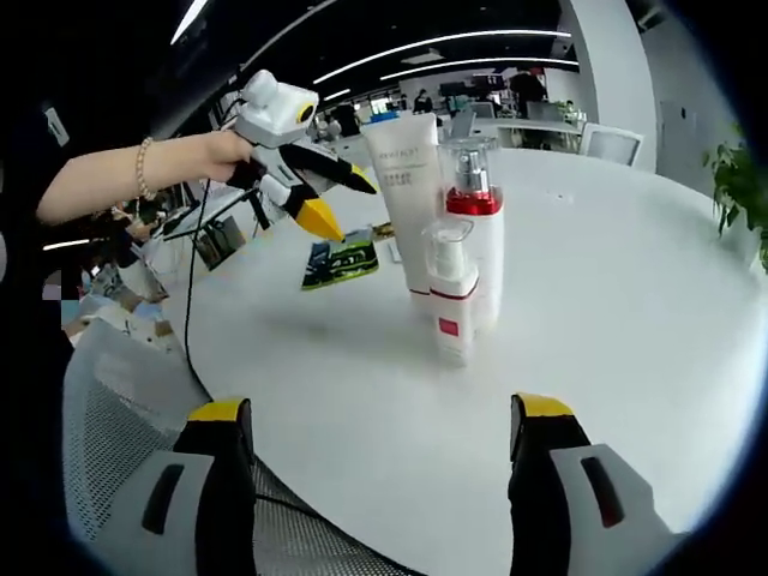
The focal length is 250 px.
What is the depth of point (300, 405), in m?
0.208
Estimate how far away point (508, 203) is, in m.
0.422
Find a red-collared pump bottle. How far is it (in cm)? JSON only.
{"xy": [473, 197], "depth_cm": 15.1}
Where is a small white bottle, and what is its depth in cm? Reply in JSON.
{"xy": [451, 270], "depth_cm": 14.4}
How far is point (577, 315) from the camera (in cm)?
19.9
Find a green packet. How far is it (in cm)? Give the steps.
Position in the image: (334, 263)
Endpoints: (306, 267), (374, 248)
Apparent size = √((374 − 306)² + (267 − 248)²) = 71 px
Real size ≈ 11.7 cm
Distance = focal length × real size ÷ apparent size = 250 × 11.7 ÷ 71 = 41.2 cm
